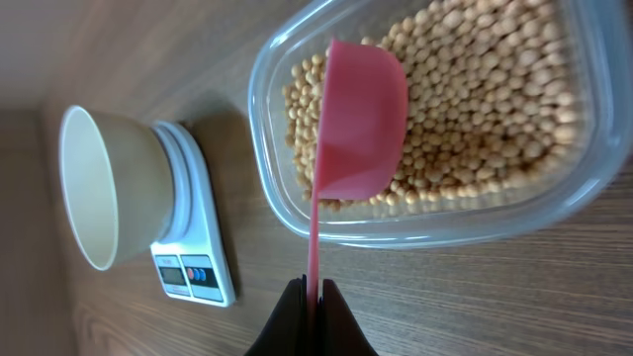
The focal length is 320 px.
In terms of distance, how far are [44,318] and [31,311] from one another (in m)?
0.039

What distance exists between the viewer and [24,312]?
2.771 feet

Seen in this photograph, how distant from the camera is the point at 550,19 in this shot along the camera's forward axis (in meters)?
0.121

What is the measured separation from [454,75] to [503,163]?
1.81 inches

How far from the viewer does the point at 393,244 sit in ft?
0.469

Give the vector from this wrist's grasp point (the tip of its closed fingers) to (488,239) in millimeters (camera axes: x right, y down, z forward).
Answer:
(66, -11, 25)

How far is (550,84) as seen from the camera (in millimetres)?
125

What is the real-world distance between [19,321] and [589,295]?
3.869ft

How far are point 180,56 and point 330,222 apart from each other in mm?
308

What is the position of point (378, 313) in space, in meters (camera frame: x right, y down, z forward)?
(0.048, 0.101, 0.235)

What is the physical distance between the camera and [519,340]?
17.7cm

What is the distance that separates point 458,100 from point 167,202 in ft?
0.915

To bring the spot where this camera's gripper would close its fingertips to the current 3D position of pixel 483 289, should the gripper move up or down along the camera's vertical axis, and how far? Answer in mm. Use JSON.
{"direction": "down", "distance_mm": 30}

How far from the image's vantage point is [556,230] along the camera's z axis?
160 millimetres

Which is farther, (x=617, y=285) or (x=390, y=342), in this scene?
(x=390, y=342)

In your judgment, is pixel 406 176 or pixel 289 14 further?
pixel 289 14

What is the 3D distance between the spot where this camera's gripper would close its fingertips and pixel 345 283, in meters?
0.166

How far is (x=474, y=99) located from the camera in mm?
148

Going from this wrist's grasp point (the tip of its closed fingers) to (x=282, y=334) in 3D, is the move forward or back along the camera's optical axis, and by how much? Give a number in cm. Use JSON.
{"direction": "back", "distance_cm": 3.3}

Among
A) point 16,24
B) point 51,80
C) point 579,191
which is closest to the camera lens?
point 579,191

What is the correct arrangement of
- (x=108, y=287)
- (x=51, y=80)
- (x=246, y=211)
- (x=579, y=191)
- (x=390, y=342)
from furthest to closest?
(x=51, y=80) → (x=108, y=287) → (x=246, y=211) → (x=390, y=342) → (x=579, y=191)

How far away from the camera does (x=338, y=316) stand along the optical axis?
69mm

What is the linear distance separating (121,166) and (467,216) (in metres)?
0.275

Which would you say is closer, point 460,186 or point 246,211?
point 460,186

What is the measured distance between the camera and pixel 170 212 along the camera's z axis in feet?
1.072

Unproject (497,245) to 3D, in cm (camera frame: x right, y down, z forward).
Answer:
(10.3, 3.8, 17.9)

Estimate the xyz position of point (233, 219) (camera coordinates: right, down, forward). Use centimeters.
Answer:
(-8.4, 4.4, 33.9)
